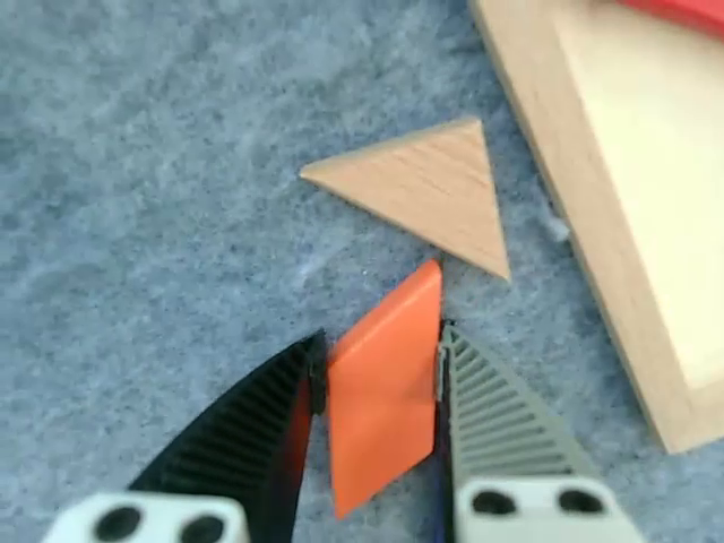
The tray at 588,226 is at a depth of 3.8 inches.
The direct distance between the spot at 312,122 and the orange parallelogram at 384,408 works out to 2.6 inches.
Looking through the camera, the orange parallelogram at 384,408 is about 4.7 inches away.
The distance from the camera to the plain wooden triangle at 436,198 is 3.7 inches.
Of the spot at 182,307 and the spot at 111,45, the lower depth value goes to the spot at 111,45.
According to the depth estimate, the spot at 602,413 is 5.0 inches from the camera.
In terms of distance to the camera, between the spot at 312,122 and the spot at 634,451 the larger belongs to the spot at 634,451.
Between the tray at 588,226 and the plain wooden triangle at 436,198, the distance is 1.2 inches.
